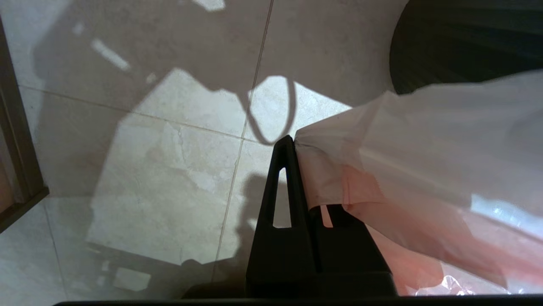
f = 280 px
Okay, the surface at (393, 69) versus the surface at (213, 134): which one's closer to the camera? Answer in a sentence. The surface at (393, 69) is nearer.
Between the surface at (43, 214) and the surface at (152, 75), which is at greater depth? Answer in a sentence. The surface at (43, 214) is more distant.
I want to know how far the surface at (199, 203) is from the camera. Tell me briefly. Close to 44.3 cm.
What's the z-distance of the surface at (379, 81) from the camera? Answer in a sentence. The camera is 33.1 cm from the surface at (379, 81).
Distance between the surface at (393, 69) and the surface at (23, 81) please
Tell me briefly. Estimated: 46.8 cm.
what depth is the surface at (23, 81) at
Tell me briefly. 36.0 cm.
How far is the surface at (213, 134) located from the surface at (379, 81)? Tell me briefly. Approximately 22.4 cm.
